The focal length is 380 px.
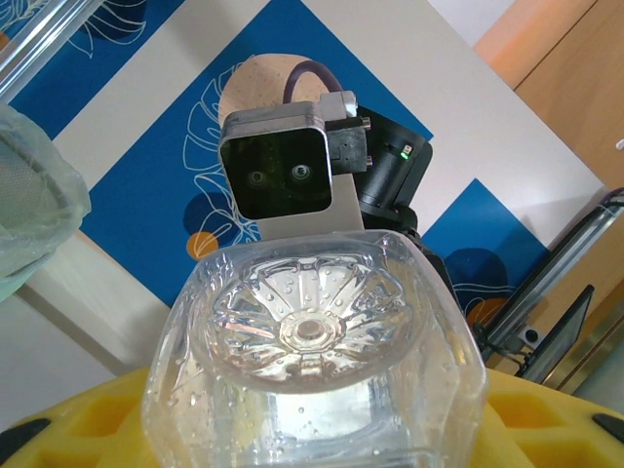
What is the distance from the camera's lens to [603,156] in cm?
100.6

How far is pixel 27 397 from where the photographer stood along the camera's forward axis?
50.9 centimetres

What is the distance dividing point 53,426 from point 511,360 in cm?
86.4

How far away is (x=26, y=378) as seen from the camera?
530 mm

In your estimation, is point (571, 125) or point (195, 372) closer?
point (195, 372)

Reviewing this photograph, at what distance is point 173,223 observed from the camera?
738 mm

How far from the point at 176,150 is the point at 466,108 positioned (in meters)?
0.58

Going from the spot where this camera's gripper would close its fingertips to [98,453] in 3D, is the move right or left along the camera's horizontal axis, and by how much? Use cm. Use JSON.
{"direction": "left", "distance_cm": 3.4}

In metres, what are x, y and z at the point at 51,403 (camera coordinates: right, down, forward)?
(-0.364, 0.236, 0.528)

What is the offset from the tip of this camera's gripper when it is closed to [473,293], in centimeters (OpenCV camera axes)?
(33.6, 9.2, 70.9)

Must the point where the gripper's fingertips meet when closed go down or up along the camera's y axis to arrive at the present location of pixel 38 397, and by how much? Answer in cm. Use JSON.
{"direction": "down", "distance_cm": 19.0}

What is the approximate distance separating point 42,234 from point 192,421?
28.8 centimetres

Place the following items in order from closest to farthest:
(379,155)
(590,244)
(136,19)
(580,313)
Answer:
(379,155) → (580,313) → (136,19) → (590,244)

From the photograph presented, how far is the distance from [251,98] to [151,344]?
51.7 centimetres

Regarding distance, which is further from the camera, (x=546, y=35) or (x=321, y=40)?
(x=546, y=35)

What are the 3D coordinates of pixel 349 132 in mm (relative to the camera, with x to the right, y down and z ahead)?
(13, -37, 140)

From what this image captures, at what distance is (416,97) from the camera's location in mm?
767

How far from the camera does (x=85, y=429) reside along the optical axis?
6.1cm

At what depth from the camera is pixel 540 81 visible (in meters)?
0.98

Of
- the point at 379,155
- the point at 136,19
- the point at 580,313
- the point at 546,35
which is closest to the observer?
the point at 379,155

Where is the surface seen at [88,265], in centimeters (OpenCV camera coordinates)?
(-42.9, 6.2, 72.9)

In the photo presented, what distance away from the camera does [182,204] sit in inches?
29.03

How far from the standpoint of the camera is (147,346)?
0.75 meters

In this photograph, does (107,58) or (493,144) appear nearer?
(107,58)

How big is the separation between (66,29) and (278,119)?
76.3 cm

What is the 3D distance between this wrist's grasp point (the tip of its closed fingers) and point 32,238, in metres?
0.27

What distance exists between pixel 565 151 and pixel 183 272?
82.4cm
